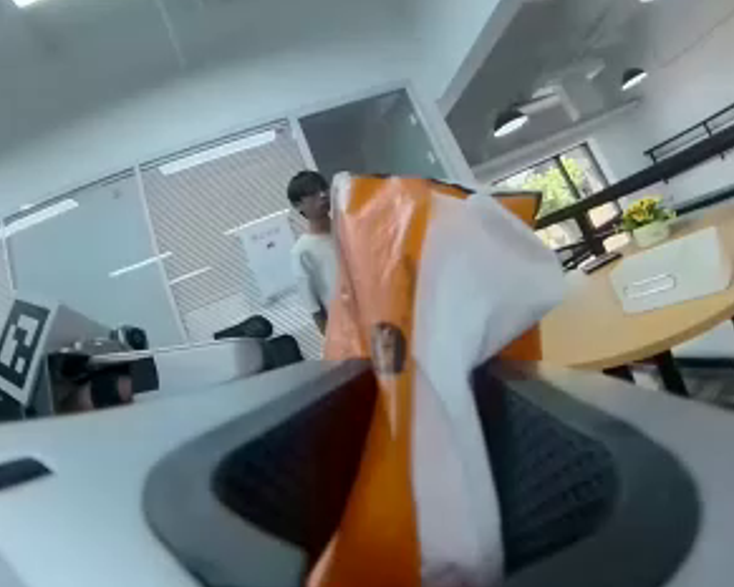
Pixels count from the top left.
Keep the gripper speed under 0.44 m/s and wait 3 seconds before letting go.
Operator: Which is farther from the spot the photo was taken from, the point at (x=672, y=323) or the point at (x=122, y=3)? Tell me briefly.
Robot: The point at (x=122, y=3) is deeper.
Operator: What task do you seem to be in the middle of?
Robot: Gripping and moving a bag
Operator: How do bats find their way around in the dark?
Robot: Many bats make high-pitched sounds and listen for the echoes.
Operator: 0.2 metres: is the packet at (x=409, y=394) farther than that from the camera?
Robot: no
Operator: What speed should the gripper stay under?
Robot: 0.44 m/s
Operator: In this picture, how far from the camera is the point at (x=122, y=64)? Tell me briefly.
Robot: That's 2.06 metres.
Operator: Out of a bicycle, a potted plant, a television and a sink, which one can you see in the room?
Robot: Plant
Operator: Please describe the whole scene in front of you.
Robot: An orange and white plastic packet is right in front of the camera, between the gripper's dark-edged fingers. Behind it, a dark-haired person in a white top stands near glass partitions. To the right there is a round wooden table with a pot of yellow flowers, and a window beyond it.
